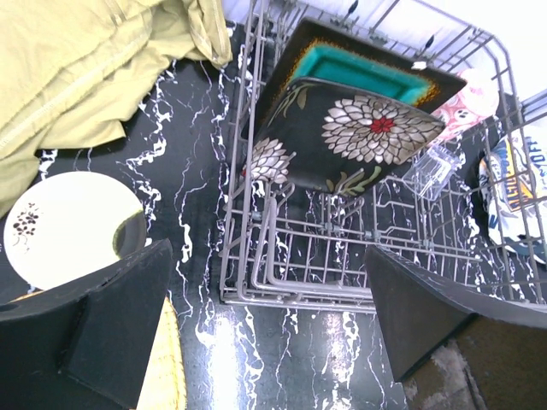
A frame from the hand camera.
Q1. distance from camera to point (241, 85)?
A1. roughly 486 mm

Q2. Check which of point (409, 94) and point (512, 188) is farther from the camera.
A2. point (512, 188)

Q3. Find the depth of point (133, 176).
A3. roughly 456 mm

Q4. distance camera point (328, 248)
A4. roughly 516 mm

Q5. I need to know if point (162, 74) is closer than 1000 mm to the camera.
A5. yes

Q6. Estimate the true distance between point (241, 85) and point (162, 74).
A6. roughly 131 mm

